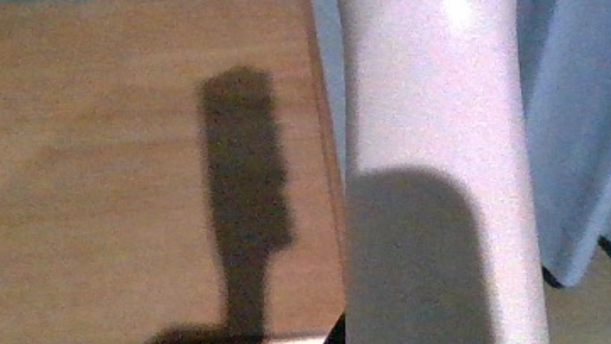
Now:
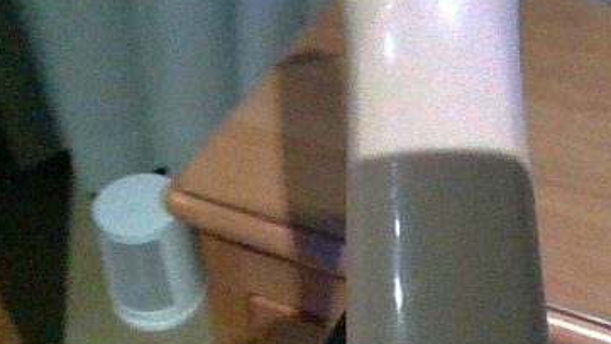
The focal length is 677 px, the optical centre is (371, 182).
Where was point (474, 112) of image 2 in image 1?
moved
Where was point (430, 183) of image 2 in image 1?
moved
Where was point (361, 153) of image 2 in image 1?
moved
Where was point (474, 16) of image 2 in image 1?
moved
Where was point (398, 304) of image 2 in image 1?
moved
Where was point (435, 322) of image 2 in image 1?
moved
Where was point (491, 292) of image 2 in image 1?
moved
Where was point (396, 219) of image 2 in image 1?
moved
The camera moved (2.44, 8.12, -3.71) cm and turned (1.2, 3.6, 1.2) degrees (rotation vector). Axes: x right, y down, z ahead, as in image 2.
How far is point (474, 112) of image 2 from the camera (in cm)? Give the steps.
Same point in image 1: it moved, so can't triangulate
Estimated depth: about 8.1 cm
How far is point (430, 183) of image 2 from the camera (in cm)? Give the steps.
Same point in image 1: it moved, so can't triangulate
Estimated depth: about 7.7 cm
